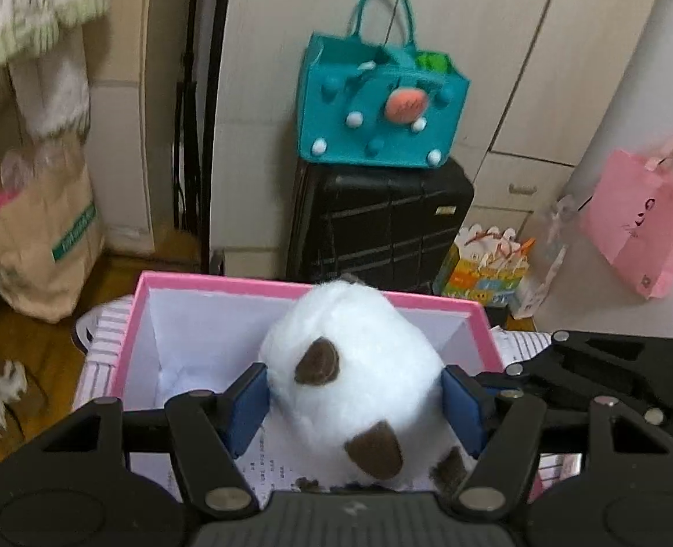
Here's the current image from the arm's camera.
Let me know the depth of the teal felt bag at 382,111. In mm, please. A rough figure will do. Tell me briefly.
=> It's about 703 millimeters away.
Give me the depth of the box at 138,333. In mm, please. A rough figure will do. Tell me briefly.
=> It's 211 millimeters away.
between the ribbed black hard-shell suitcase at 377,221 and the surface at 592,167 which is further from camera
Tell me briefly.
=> The surface at 592,167 is more distant.
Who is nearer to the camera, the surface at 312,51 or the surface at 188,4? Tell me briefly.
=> The closer one is the surface at 312,51.
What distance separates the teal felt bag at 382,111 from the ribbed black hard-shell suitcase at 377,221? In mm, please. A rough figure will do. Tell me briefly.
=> approx 218 millimeters
